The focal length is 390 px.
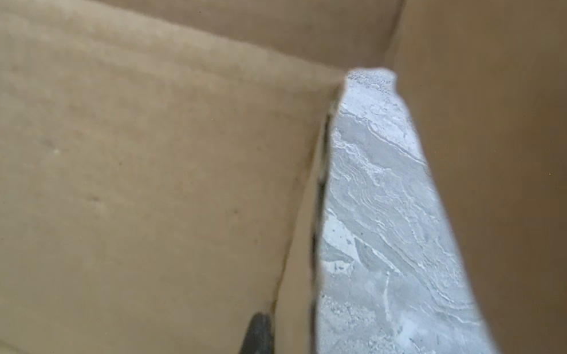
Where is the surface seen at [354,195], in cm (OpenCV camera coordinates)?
(5.5, 1.2, 31.4)

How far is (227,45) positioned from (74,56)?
32 millimetres

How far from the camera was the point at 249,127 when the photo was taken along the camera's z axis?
0.237 feet

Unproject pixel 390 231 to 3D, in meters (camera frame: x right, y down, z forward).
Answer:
(0.079, 0.036, 0.299)

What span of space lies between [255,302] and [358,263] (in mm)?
185

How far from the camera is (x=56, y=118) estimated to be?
3.29 inches

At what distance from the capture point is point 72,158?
0.303 feet

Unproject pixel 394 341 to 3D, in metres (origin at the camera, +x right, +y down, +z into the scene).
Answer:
(0.068, 0.093, 0.258)

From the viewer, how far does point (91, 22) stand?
65 millimetres

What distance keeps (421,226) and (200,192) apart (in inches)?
9.82

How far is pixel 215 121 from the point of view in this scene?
7.3 cm

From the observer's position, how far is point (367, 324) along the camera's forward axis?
0.261 metres

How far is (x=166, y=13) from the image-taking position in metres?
0.060

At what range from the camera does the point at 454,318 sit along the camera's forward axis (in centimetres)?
26.8

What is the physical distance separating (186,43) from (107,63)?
0.018 metres

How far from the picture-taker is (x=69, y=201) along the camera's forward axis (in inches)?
4.17

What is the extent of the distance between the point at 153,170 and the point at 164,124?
0.015m

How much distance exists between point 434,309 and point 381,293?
3.5 cm
